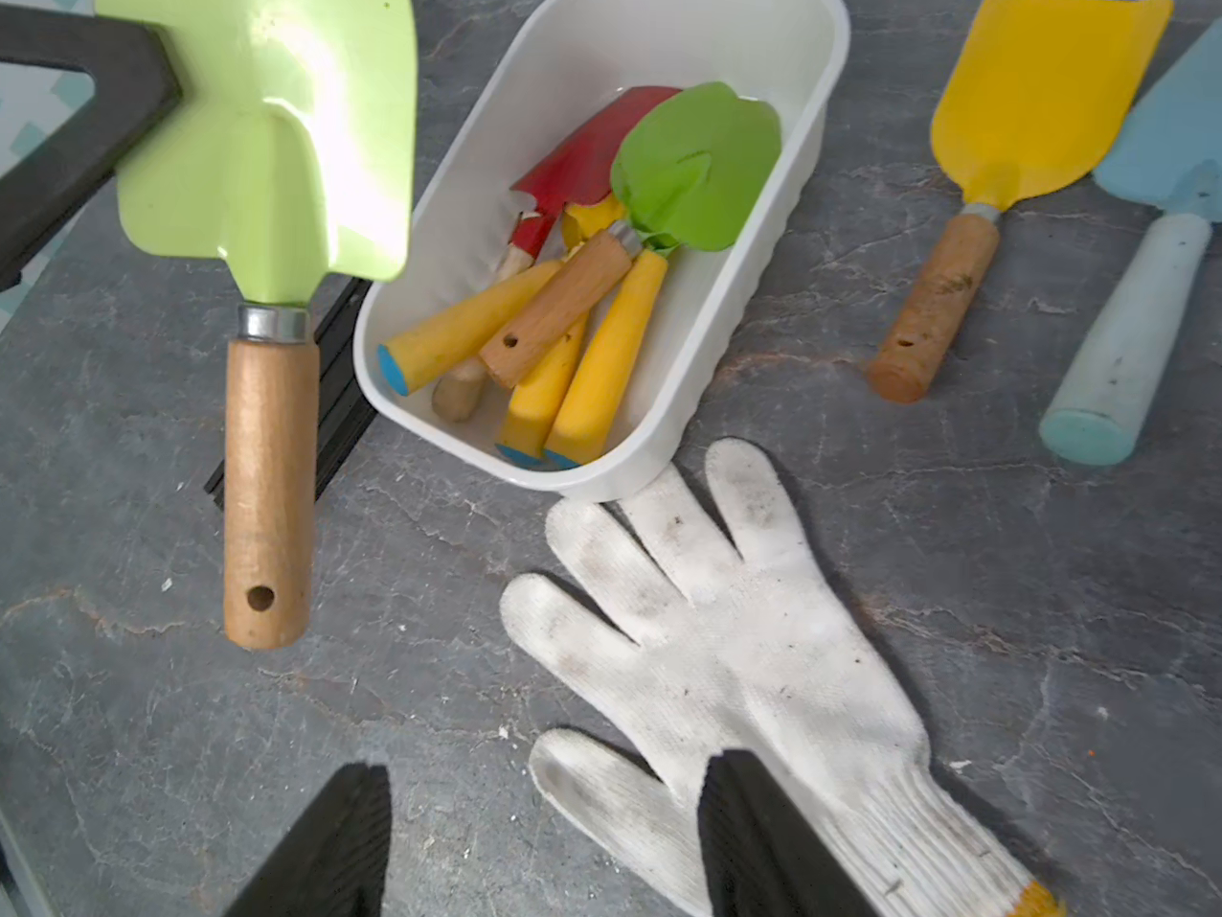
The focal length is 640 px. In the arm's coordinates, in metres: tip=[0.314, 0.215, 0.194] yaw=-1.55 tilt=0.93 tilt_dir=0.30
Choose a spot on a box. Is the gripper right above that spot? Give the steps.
Box: pixel (816, 28)
Where the gripper would land: (710, 772)
Error right in the image ≈ 0.081 m
Error up in the image ≈ 0.280 m
Image right, in the arm's axes = (cos(yaw), sin(yaw)) = (cos(-1.55), sin(-1.55)) = (0.021, -1.000)
Image up, in the arm's axes = (-sin(yaw), cos(yaw)) = (1.000, 0.021)
Move = error right * image right + error up * image up = 0.081 * (0.021, -1.000) + 0.280 * (1.000, 0.021) = (0.282, -0.075) m
New position = tip + move = (0.314, 0.215) + (0.282, -0.075) = (0.596, 0.140) m
Distance to move = sqrt(0.282^2 + (-0.075)^2) = 0.292 m
Lined up (within 0.02 m)? 0.292 >= 0.02, so no
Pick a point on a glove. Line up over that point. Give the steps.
Glove: pixel (735, 643)
Where the gripper would land: (710, 772)
Error right in the image ≈ 0.015 m
Error up in the image ≈ 0.045 m
Image right, in the arm's axes = (cos(yaw), sin(yaw)) = (cos(-1.55), sin(-1.55)) = (0.021, -1.000)
Image up, in the arm's axes = (-sin(yaw), cos(yaw)) = (1.000, 0.021)
Move = error right * image right + error up * image up = 0.015 * (0.021, -1.000) + 0.045 * (1.000, 0.021) = (0.045, -0.014) m
New position = tip + move = (0.314, 0.215) + (0.045, -0.014) = (0.359, 0.201) m
Distance to move = sqrt(0.045^2 + (-0.014)^2) = 0.047 m
Lined up before moving (within 0.02 m)? 0.047 >= 0.02, so no
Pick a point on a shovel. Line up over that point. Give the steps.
Shovel: pixel (265, 118)
Where the gripper would land: (710, 772)
Error right in the image ≈ -0.066 m
Error up in the image ≈ 0.137 m
Image right, in the arm's axes = (cos(yaw), sin(yaw)) = (cos(-1.55), sin(-1.55)) = (0.021, -1.000)
Image up, in the arm's axes = (-sin(yaw), cos(yaw)) = (1.000, 0.021)
Move = error right * image right + error up * image up = -0.066 * (0.021, -1.000) + 0.137 * (1.000, 0.021) = (0.136, 0.069) m
New position = tip + move = (0.314, 0.215) + (0.136, 0.069) = (0.450, 0.284) m
Distance to move = sqrt(0.136^2 + 0.069^2) = 0.153 m
Lined up before moving (within 0.02 m)? 0.153 >= 0.02, so no
